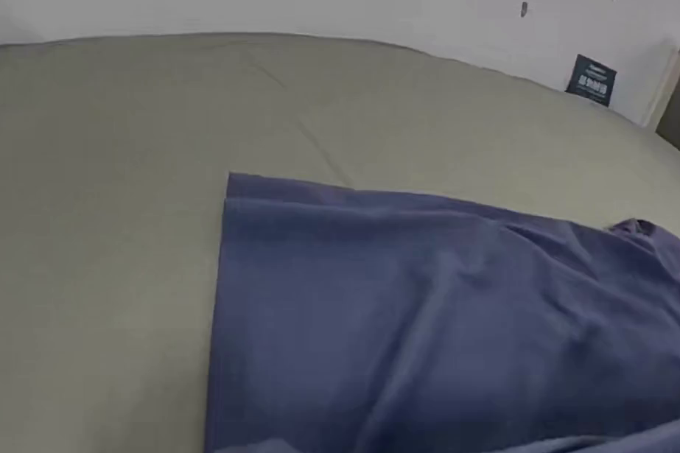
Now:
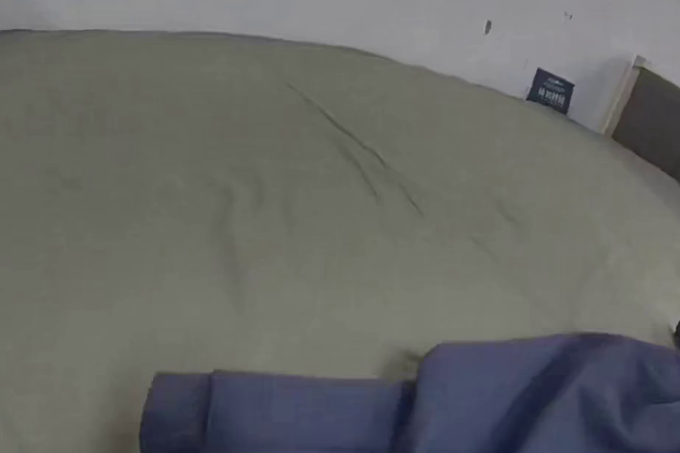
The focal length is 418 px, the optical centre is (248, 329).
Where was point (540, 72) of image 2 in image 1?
[581, 59]
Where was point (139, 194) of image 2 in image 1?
[93, 391]
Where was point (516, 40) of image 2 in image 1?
[554, 25]
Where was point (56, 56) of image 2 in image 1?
[25, 92]
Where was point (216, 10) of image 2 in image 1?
[213, 6]
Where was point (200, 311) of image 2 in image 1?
out of view
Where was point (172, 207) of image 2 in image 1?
[134, 417]
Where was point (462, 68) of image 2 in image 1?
[496, 57]
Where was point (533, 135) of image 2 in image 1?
[584, 156]
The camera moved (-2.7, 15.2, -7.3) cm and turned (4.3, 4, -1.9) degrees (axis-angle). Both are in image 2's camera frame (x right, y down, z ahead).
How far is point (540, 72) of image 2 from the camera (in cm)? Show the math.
Match in image 1: (581, 59)
Lens distortion: too large to triangulate
Depth by eye: about 93.5 cm
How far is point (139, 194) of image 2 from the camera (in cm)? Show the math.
Match in image 1: (93, 391)
Lens distortion: too large to triangulate
Depth by eye: about 29.7 cm
